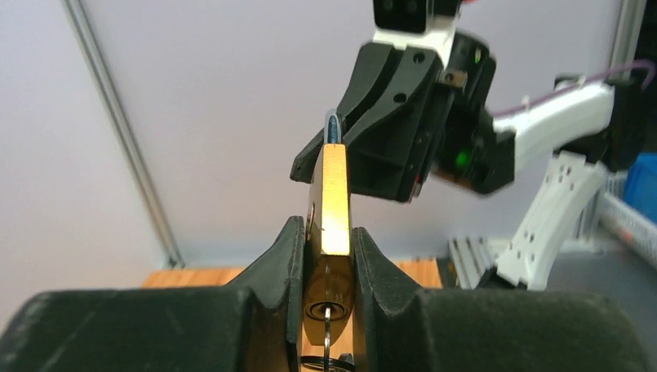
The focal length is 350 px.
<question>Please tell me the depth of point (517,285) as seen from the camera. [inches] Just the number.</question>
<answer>18.6</answer>
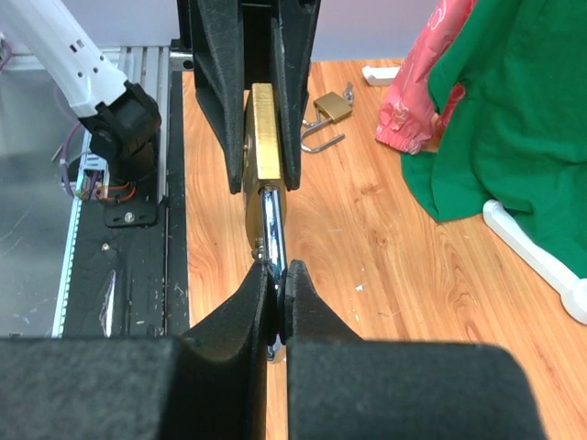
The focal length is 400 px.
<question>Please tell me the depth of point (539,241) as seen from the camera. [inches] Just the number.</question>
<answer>22.1</answer>
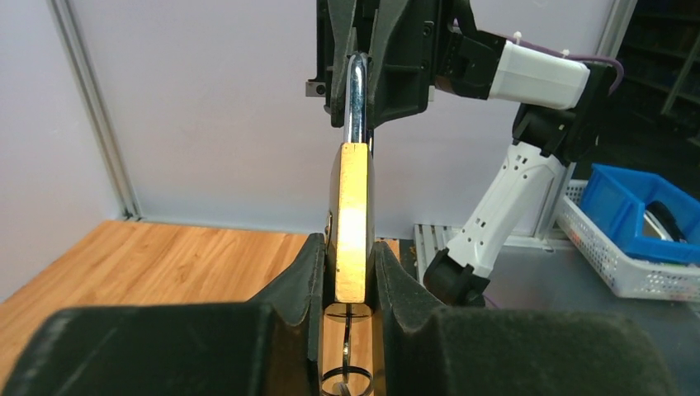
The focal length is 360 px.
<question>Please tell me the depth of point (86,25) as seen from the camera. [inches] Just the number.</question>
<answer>27.6</answer>
